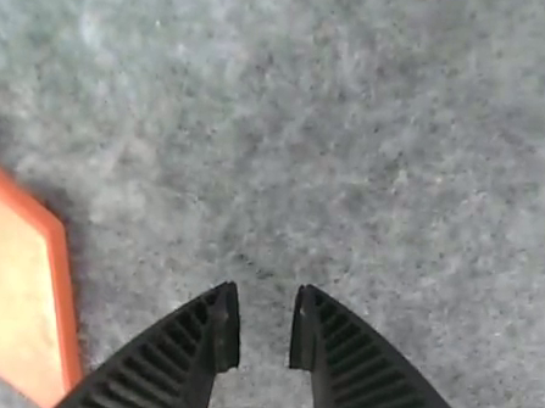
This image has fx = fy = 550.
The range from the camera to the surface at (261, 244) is 5 inches.
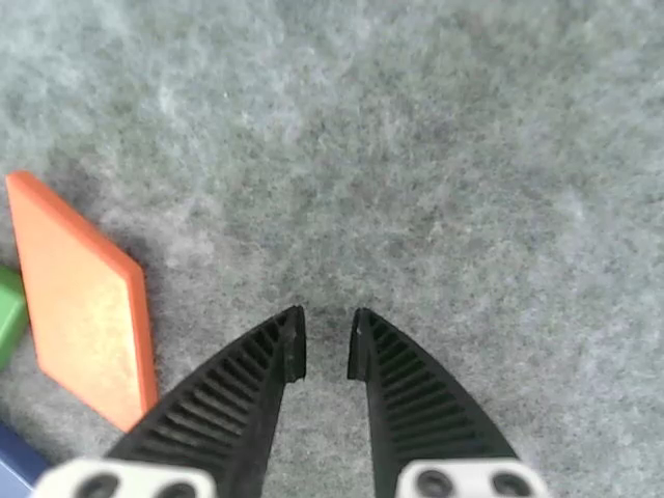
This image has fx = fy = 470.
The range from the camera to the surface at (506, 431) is 5 inches.
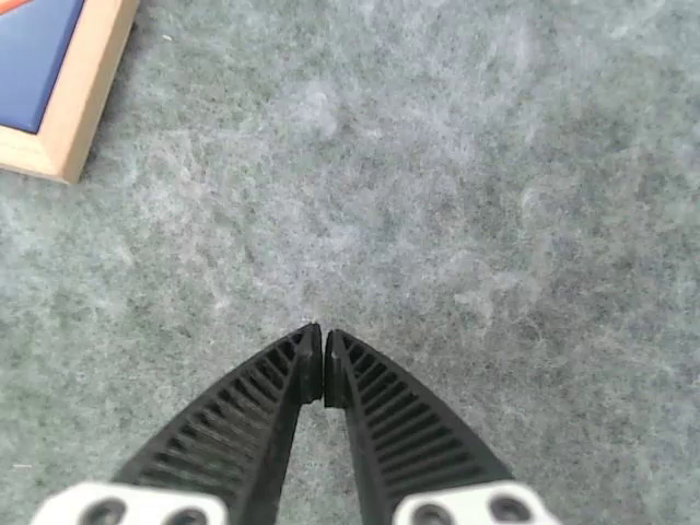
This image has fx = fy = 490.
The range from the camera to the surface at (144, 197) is 5 inches.
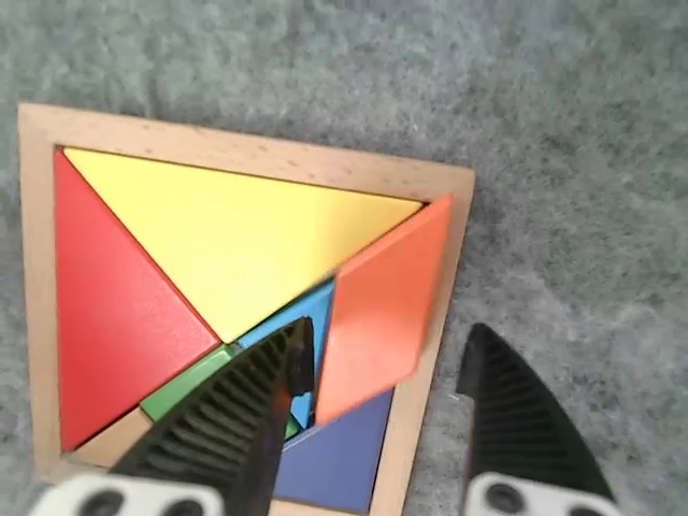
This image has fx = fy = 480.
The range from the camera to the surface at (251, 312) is 6 inches.
